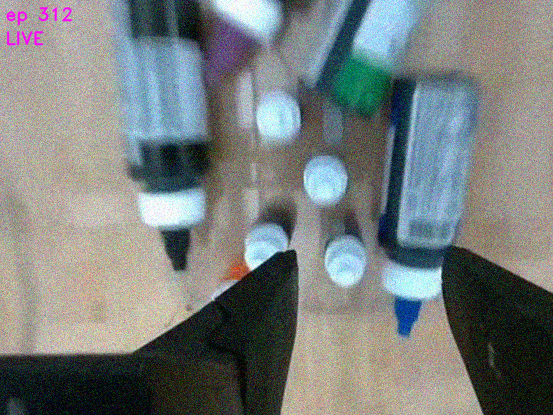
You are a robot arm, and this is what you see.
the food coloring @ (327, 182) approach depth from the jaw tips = 7.0 centimeters
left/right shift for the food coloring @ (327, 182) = left 1.1 centimeters
